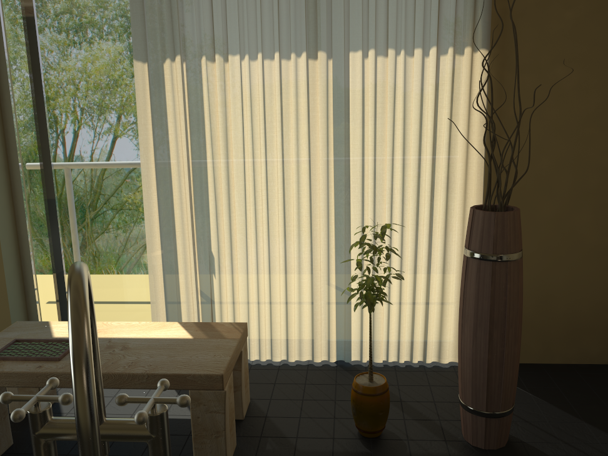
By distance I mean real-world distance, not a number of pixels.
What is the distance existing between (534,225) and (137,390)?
217cm

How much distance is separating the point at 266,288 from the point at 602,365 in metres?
1.82

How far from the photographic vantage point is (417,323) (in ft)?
9.58

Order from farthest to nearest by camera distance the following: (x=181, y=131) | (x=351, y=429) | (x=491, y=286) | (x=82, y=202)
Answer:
(x=82, y=202) > (x=181, y=131) > (x=351, y=429) > (x=491, y=286)

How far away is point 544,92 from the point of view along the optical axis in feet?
8.77

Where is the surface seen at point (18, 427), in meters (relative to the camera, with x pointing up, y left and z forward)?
(-0.89, 1.27, 2.50)

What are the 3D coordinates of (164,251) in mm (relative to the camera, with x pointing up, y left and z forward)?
(-127, 744, 2972)

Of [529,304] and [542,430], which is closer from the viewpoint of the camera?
[542,430]

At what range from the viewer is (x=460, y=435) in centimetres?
235

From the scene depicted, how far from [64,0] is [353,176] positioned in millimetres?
1790

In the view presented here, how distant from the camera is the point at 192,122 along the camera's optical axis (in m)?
2.81

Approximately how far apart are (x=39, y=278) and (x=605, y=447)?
3020mm

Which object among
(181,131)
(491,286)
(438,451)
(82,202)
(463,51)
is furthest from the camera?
(82,202)

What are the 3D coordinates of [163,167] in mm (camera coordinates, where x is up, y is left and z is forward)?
(310, 726, 2866)

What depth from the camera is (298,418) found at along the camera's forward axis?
2.51 metres

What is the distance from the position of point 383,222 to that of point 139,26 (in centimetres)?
156

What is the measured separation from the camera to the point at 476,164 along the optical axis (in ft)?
8.98

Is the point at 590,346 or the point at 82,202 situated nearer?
the point at 590,346

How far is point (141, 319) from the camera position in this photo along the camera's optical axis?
3282 millimetres

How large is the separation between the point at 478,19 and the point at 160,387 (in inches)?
94.7

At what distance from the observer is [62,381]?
2140 mm

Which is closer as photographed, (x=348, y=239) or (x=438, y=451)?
(x=438, y=451)

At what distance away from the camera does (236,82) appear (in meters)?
2.75
